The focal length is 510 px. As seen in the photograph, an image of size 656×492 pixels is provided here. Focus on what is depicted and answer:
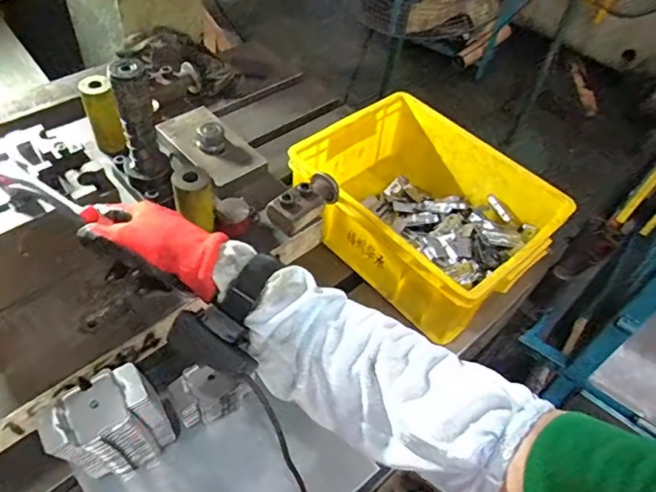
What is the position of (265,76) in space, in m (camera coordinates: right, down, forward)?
(-0.139, -0.376, 1.128)

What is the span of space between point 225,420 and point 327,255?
286 millimetres

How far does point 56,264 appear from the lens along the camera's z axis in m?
0.53

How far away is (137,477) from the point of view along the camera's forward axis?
55.6 cm

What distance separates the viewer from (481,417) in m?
0.31

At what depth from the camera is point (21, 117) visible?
837 mm

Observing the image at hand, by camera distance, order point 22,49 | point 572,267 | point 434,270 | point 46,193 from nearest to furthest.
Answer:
point 46,193
point 434,270
point 572,267
point 22,49

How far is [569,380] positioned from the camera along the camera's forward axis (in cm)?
103.6

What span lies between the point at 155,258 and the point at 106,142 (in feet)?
1.14

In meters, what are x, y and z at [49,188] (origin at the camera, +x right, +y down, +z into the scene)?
(-0.265, -0.055, 0.478)

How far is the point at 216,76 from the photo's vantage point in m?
1.01

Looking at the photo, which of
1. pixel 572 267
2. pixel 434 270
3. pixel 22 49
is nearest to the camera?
pixel 434 270

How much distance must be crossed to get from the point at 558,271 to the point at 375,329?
541mm

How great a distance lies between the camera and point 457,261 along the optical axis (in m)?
0.71

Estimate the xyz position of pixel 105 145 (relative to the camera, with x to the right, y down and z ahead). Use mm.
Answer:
(-299, -134, 676)

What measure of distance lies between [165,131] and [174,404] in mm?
365

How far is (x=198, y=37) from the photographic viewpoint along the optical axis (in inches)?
42.09

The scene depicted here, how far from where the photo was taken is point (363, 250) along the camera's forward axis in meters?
0.73

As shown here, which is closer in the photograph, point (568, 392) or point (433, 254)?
point (433, 254)

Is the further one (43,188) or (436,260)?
(436,260)

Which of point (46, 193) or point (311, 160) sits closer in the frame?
point (46, 193)

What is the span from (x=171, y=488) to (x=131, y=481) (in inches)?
1.78

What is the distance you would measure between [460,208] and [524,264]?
183mm
